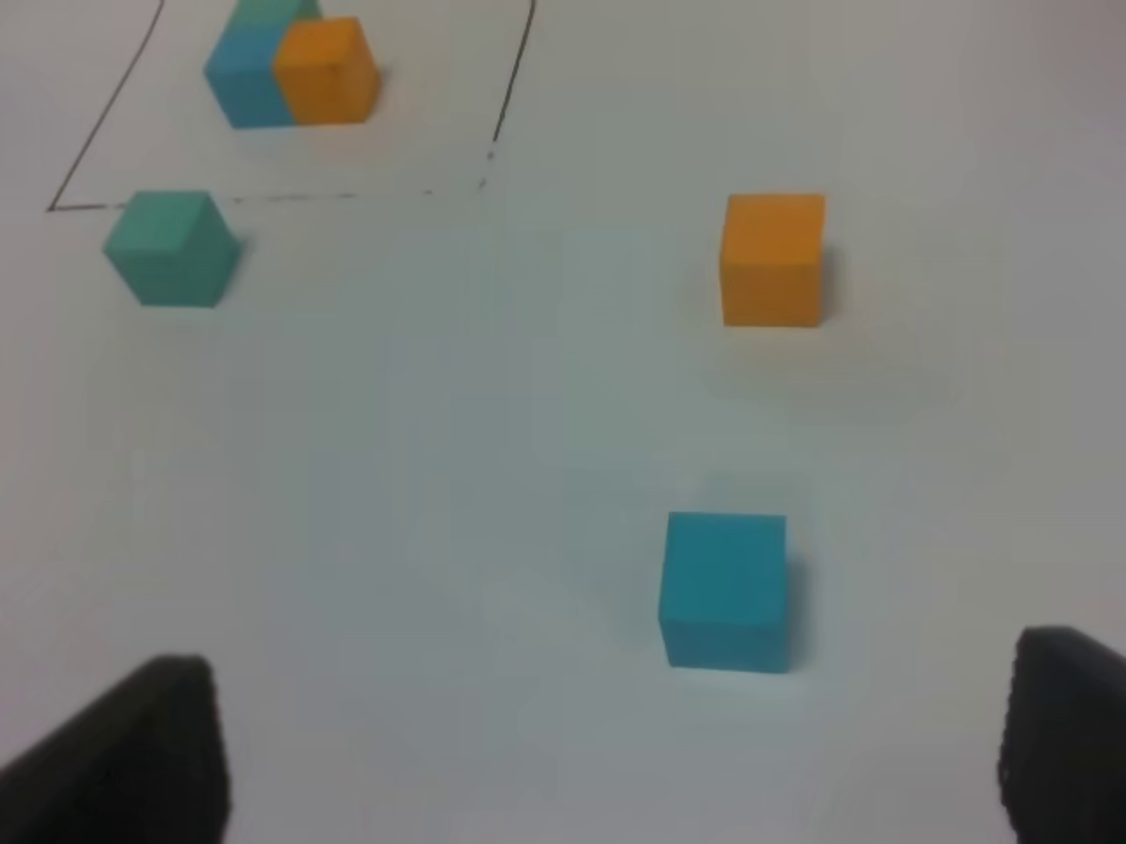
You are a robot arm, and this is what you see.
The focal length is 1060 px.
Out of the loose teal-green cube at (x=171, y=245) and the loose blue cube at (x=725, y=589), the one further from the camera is the loose teal-green cube.
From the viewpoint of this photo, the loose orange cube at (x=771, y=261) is 17.1 inches away.
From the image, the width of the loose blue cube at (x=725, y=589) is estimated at 1.7 inches.
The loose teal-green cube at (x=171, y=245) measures 2.6 inches across.
